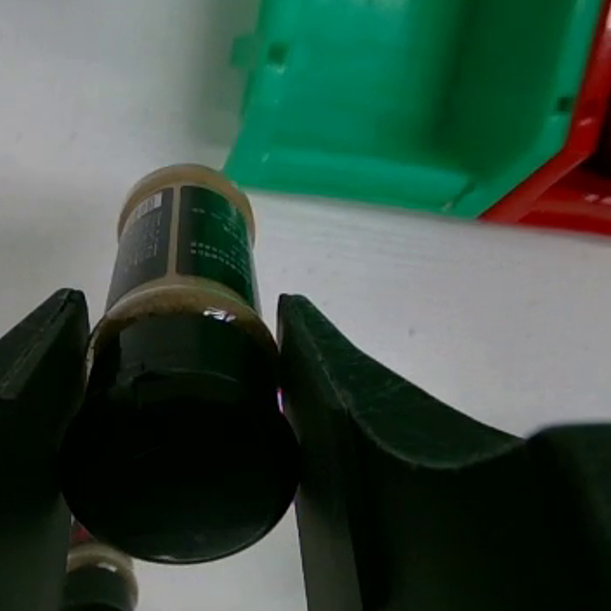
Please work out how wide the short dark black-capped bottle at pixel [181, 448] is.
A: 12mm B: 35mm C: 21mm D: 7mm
B
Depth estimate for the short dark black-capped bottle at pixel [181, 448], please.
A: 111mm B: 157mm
A
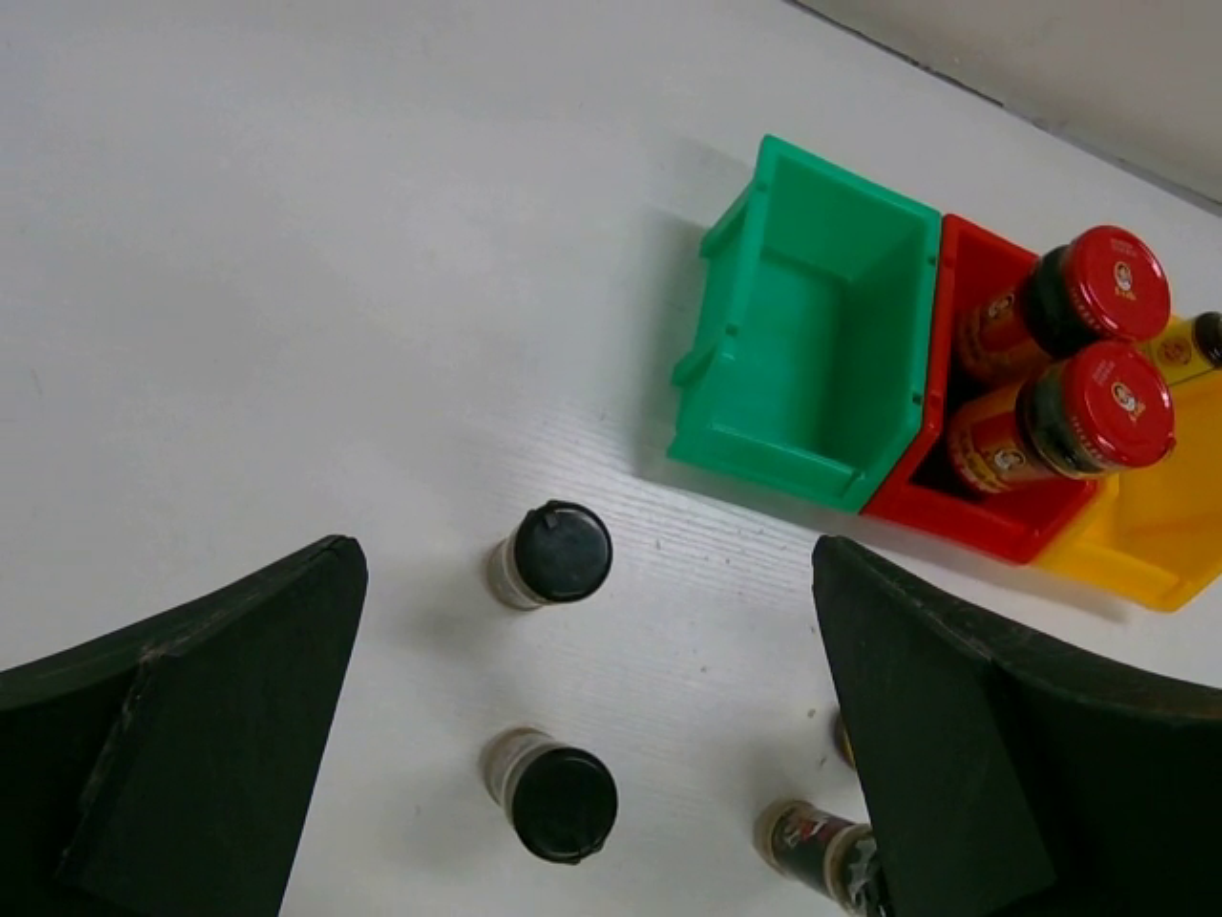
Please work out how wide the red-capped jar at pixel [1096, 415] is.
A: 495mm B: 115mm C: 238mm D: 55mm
D
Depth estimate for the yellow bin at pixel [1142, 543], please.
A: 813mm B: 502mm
B
